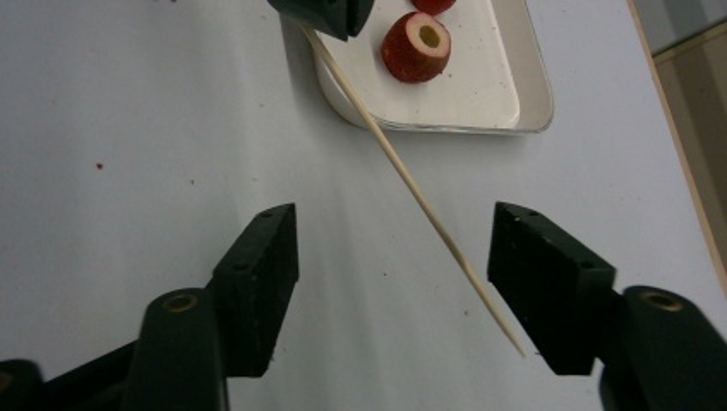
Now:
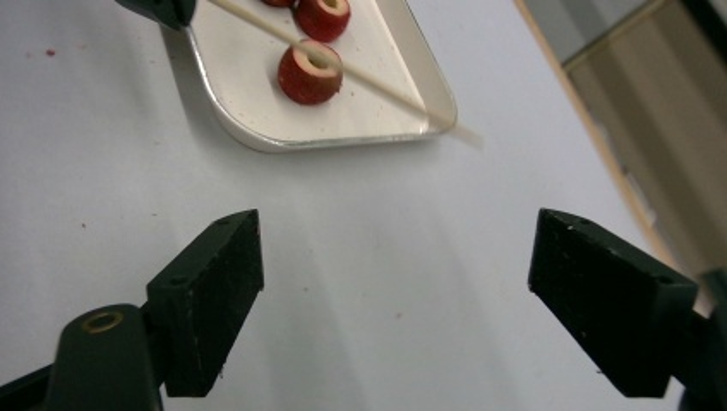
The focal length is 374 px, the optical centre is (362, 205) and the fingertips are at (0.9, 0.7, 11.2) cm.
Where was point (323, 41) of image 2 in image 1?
[431, 15]
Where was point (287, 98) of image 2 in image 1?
[388, 73]
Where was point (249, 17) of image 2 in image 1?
out of view
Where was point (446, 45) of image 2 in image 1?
[547, 31]
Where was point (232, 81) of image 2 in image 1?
[338, 47]
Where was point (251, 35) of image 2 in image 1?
out of view
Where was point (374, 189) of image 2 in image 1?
[457, 180]
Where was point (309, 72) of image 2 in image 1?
[419, 50]
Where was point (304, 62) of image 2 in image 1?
[415, 37]
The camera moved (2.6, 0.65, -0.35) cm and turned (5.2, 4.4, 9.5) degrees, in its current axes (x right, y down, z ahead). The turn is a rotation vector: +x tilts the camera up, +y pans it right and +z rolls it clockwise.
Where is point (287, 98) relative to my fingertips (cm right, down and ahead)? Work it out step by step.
In image 1: (388, 73)
Lens distortion: small
With the camera's turn undone = (388, 73) rotated by (-5.2, -4.4, -9.5) degrees = (340, 110)
Parallax in x = 340 - 287 = 53 px
Pixels from centre = 340 - 362 = -22 px
Depth = (focal length * move right - pixels from centre * move ahead) / parallax = (374 * 2.6 - (-22) * (-0.35)) / 53 = (972.4 - 7.7) / 53 = 964.7 / 53 = 18.2 cm
Right of the camera = (x - centre x) * depth / focal length = (287 - 362) * 18.2 / 374 = -3.6 cm
Down from the camera = (y - centre y) * depth / focal length = (98 - 205) * 18.2 / 374 = -5.2 cm
Offset = (right, down, depth) - fingertips = (-3.6, -5.2, 18.2) - (0.9, 0.7, 11.2) = (-4.5, -5.9, 7.0) cm
Is that point where the fingertips would close? no
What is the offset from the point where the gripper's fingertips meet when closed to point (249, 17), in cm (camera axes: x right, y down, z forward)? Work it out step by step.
In image 1: out of view, so can't triangulate
Depth: about 18.4 cm
Right of the camera = (x - centre x) * depth / focal length = (249 - 362) * 18.4 / 374 = -5.6 cm
Down from the camera = (y - centre y) * depth / focal length = (17 - 205) * 18.4 / 374 = -9.2 cm
Offset = (right, down, depth) - fingertips = (-5.6, -9.2, 18.4) - (0.9, 0.7, 11.2) = (-6.5, -9.9, 7.2) cm
Is that point where the fingertips would close? no
